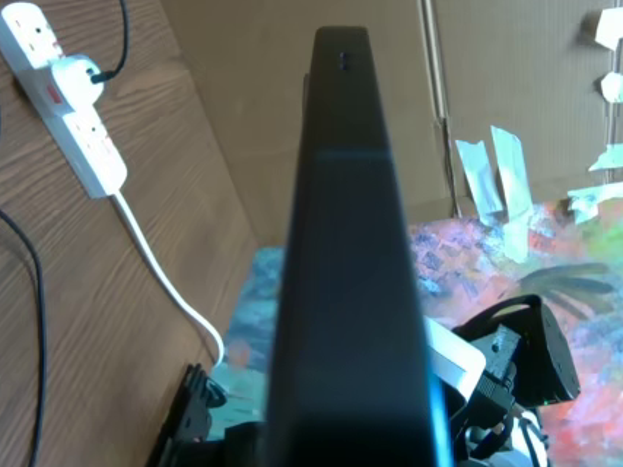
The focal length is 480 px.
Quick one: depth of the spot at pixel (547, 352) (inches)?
~9.9 inches.
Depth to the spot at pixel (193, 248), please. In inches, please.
~31.2 inches.
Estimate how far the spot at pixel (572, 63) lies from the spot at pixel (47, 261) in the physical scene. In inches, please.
~33.4 inches.
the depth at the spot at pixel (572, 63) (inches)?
~31.5 inches.
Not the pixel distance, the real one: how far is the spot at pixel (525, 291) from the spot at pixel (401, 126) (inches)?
~20.2 inches.
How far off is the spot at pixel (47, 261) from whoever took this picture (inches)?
~19.5 inches.
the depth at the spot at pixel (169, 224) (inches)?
~29.0 inches.
